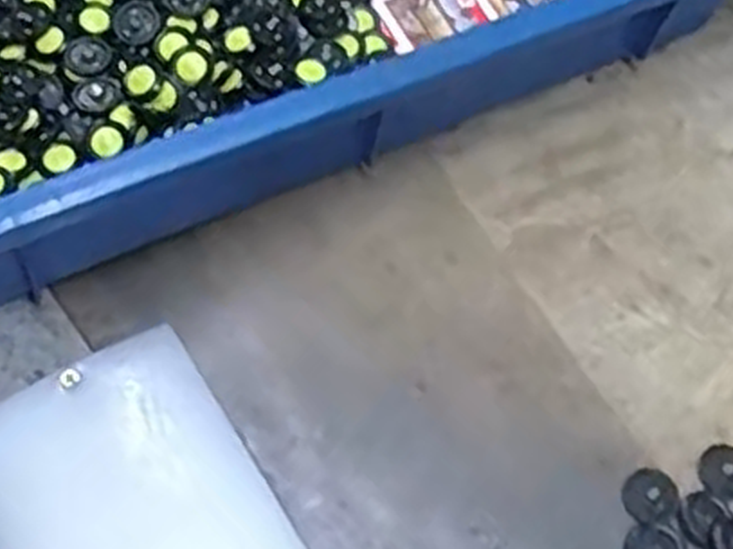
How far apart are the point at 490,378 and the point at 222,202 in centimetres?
12.8

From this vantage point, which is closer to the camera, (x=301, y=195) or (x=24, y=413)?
(x=24, y=413)

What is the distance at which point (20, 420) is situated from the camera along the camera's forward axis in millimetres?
390

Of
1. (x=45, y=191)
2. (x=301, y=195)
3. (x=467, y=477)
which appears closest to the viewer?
(x=45, y=191)

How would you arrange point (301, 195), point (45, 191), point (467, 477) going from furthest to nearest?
1. point (301, 195)
2. point (467, 477)
3. point (45, 191)

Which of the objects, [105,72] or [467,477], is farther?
[105,72]

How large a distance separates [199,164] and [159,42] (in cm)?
10.5

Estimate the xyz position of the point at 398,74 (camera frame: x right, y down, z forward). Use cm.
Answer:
(1.2, -7.7, 40.6)

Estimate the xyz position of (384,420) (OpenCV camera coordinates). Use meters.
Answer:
(0.006, 0.055, 0.416)

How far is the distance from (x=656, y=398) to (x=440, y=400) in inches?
3.37

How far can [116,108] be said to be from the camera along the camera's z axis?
1.473 ft

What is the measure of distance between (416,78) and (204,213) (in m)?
0.104

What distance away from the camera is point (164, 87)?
454 millimetres

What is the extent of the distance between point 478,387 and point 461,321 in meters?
0.029

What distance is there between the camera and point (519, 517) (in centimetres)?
40.4

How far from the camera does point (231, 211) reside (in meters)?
0.445

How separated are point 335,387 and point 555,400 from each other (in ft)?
0.283

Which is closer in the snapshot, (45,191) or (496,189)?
(45,191)

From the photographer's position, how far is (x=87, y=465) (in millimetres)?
385

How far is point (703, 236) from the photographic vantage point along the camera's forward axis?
1.539ft

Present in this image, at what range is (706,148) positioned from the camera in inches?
19.39

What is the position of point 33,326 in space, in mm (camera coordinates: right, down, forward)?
(-132, 20, 421)

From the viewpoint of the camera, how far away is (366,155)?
0.449m
